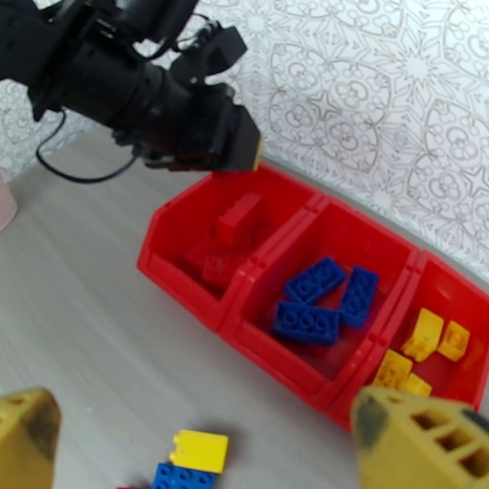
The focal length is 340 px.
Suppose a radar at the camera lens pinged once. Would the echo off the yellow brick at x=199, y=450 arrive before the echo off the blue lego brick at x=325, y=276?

yes

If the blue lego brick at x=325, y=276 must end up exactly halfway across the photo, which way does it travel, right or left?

left

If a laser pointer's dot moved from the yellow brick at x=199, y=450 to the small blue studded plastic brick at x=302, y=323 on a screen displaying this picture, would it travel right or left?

right

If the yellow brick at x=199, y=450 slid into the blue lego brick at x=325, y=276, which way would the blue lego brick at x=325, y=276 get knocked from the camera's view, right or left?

right

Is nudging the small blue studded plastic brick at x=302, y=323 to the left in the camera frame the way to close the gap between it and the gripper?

yes

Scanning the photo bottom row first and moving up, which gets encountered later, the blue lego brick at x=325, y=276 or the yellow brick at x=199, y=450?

the blue lego brick

